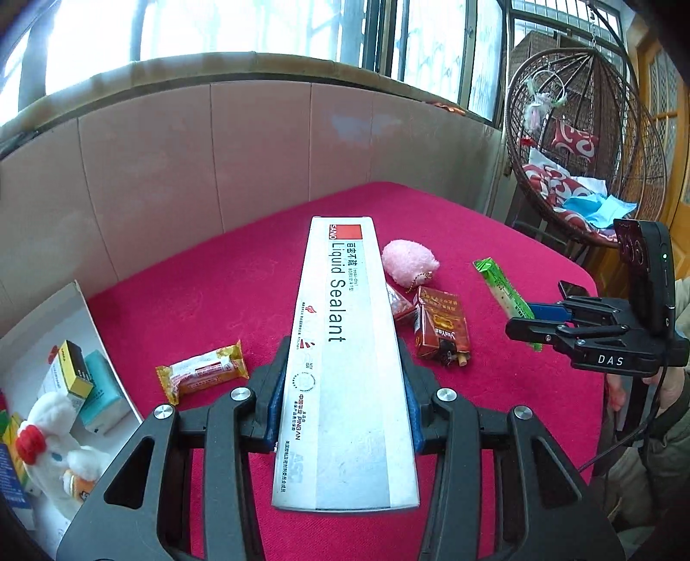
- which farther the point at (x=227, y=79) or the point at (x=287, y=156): the point at (x=287, y=156)
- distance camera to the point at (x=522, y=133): 972 millimeters
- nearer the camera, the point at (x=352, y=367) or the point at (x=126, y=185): the point at (x=352, y=367)
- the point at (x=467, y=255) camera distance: 404 millimeters
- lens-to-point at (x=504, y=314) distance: 297 millimeters
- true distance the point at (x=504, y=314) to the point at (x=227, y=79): 543 millimeters
